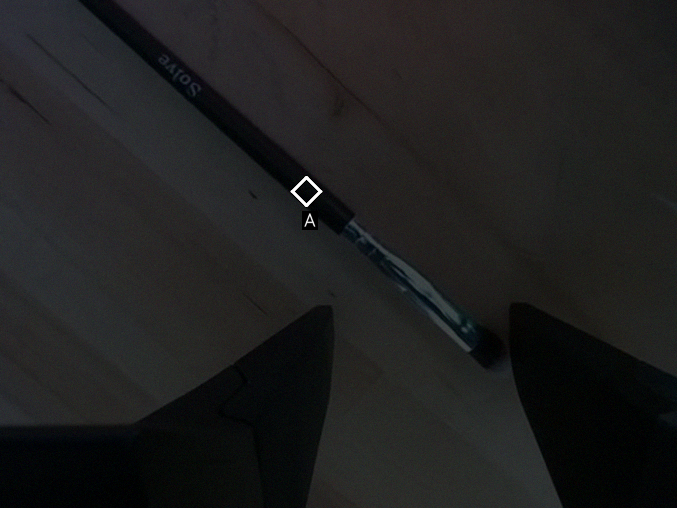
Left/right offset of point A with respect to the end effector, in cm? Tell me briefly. Just about 3 centimeters to the left.
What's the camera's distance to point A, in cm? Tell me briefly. It's roughly 10 centimeters from the lens.
